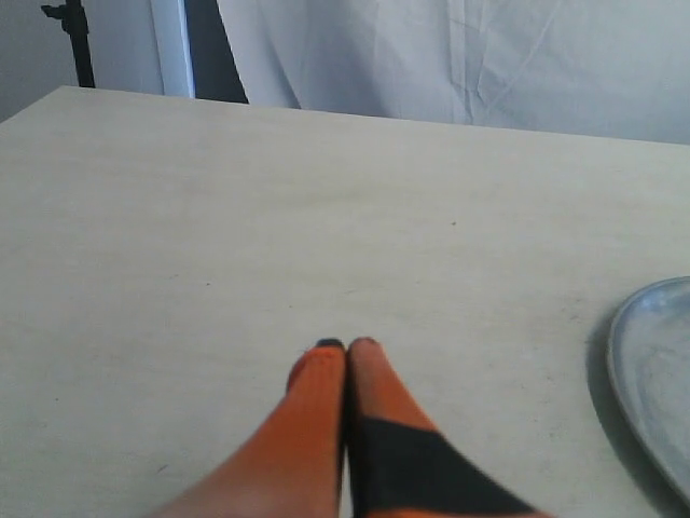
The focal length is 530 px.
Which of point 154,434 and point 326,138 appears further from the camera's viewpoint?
point 326,138

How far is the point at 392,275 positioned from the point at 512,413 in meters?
0.13

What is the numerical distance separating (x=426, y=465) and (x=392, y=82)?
0.73 meters

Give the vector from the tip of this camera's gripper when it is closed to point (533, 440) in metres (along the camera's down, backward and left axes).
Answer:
(0.081, -0.173, -0.102)

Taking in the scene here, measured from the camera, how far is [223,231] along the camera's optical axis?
433mm

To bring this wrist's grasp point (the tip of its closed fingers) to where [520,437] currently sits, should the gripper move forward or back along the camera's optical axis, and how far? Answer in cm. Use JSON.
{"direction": "forward", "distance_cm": 17.4}

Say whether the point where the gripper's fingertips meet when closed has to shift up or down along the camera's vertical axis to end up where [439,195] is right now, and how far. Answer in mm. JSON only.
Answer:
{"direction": "up", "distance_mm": 68}

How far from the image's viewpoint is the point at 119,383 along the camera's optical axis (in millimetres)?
307

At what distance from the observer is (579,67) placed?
0.72 meters

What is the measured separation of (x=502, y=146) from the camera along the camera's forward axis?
1.962 feet

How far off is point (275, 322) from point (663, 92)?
0.65 metres

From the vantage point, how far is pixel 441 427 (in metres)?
0.29

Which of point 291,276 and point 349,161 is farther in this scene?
point 349,161

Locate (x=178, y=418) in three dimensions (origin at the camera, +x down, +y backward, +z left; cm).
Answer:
(10.0, -29.1, 9.0)

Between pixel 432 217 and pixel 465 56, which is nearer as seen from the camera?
pixel 432 217

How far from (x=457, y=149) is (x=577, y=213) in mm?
150

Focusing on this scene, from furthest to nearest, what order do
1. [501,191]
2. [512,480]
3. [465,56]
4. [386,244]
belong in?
1. [465,56]
2. [501,191]
3. [386,244]
4. [512,480]

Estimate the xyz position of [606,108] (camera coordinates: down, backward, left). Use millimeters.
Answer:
(-175, -743, -365)

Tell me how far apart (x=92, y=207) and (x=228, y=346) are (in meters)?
0.20

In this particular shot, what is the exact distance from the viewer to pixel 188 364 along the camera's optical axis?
1.052ft

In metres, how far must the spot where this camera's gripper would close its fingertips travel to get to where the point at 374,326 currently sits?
0.24

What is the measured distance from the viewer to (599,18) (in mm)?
684

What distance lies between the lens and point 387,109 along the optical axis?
777 millimetres

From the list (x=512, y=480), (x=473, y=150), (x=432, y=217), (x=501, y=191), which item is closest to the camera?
(x=512, y=480)

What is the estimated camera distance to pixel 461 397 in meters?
0.31

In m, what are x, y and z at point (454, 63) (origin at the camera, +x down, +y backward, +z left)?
(-0.235, -0.732, -0.153)

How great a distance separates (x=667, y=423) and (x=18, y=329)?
0.39 m
